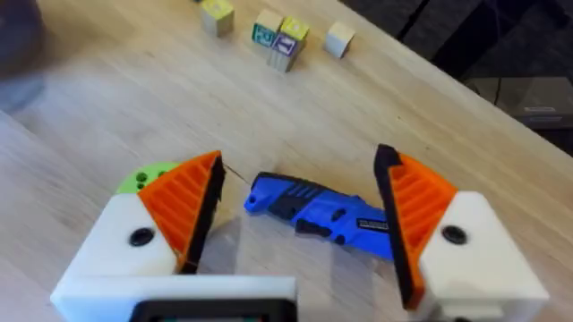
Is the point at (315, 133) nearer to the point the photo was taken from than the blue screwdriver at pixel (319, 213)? No
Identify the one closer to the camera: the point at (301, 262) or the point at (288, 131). The point at (301, 262)
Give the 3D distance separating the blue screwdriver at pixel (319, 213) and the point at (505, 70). 1974 mm
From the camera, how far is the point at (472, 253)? 108 mm
